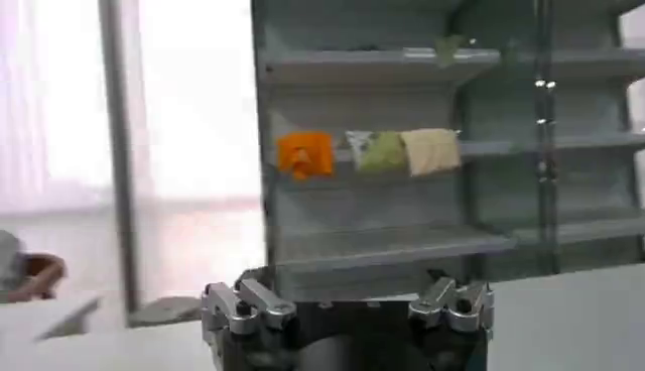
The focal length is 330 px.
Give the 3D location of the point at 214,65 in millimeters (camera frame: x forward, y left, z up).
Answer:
(1597, 528, 601)

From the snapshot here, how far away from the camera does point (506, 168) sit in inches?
53.72

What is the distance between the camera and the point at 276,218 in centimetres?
146.7

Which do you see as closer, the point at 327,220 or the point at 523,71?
the point at 523,71

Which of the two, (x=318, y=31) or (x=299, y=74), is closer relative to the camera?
(x=299, y=74)

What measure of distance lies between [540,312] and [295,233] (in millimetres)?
1080

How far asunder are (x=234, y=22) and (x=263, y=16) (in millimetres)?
236

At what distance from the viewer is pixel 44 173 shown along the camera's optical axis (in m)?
1.548

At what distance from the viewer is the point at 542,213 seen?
1144 millimetres

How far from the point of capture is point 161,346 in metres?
0.470

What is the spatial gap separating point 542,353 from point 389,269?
112.7cm

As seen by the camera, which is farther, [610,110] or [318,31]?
[610,110]

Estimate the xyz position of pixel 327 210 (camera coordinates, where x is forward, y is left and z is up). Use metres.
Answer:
(1.496, -0.015, -0.092)

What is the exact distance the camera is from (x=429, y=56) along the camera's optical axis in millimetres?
1192

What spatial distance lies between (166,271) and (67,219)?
1.728 ft

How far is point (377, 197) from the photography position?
1.527 metres

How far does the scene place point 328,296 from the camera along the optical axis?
1.480m

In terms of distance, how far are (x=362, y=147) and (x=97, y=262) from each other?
1.403 m

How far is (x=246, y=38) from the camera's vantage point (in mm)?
1610

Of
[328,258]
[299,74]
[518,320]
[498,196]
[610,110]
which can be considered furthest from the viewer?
[610,110]

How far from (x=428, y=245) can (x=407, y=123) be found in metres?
0.623

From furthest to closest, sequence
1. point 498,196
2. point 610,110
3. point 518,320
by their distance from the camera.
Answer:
point 610,110 → point 498,196 → point 518,320

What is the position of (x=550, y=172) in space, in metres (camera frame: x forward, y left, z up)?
(1.137, -0.783, 0.058)
